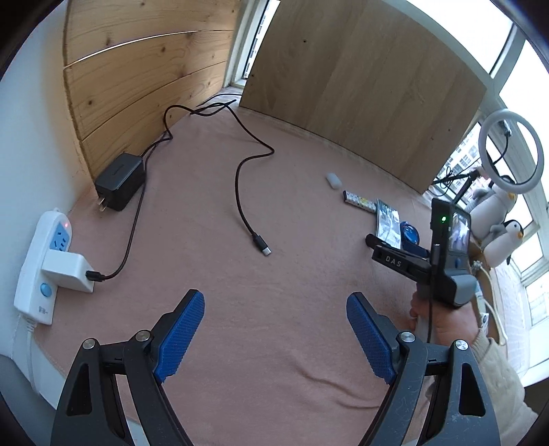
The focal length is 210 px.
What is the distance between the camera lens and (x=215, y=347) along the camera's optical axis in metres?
0.175

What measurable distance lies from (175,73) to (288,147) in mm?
259

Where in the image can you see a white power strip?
(38, 268)

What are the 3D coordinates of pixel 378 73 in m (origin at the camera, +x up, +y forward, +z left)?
(0.357, 0.330, -0.231)

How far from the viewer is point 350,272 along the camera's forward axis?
0.886 ft

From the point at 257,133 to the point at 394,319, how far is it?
40.5 centimetres

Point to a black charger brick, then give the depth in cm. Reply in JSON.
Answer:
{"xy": [118, 180], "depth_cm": 19.4}

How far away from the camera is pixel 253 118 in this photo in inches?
16.58

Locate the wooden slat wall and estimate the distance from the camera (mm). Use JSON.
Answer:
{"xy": [137, 79], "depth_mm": 178}

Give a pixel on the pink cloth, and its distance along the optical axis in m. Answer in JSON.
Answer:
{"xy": [240, 309], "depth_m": 0.203}

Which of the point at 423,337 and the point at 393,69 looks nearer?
the point at 423,337

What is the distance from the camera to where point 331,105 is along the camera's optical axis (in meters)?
0.411

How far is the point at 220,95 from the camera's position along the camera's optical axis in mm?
453

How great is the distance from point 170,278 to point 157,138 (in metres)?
0.255

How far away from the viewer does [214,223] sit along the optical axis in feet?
0.816

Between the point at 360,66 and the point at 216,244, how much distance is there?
1.533ft

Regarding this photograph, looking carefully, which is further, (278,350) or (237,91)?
(237,91)

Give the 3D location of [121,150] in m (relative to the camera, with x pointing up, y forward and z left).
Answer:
(0.115, 0.219, 0.213)

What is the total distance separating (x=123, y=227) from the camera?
0.205 meters

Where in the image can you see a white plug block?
[69, 271]

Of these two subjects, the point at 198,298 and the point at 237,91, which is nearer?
the point at 198,298

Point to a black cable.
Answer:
(236, 179)

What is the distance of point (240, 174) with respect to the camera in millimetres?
308
